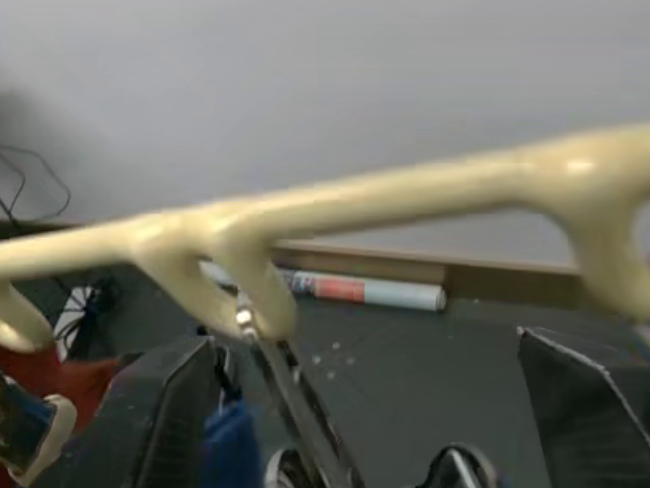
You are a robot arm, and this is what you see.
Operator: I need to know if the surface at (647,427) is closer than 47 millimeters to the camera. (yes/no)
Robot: No
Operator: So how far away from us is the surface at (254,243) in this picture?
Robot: 90 millimeters
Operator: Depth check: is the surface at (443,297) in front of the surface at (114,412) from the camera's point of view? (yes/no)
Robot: No
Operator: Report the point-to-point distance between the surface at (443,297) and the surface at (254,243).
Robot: 945 millimeters
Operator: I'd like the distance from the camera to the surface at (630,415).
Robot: 69 millimeters
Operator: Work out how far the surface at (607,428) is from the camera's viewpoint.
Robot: 73 millimeters
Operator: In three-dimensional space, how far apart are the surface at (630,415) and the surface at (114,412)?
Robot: 59 millimeters
